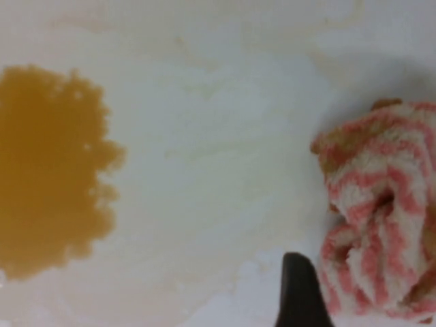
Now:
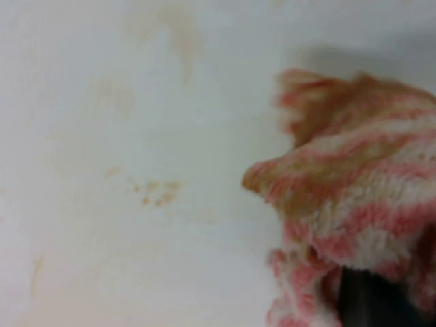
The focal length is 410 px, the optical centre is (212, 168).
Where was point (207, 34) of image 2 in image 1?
out of view
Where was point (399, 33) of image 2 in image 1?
out of view
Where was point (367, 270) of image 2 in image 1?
on the gripper
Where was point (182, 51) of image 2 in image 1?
out of view
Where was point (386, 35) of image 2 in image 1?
out of view
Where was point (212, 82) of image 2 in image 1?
out of view
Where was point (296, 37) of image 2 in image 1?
out of view
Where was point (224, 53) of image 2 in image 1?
out of view
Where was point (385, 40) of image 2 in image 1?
out of view
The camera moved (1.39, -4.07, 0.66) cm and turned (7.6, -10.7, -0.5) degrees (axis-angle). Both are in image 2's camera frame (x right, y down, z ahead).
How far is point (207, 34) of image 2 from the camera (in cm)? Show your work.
In image 1: out of view, so can't triangulate
Depth by eye ≈ 26.3 cm
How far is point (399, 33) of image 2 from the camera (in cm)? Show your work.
In image 1: out of view, so can't triangulate
Depth by eye ≈ 22.0 cm
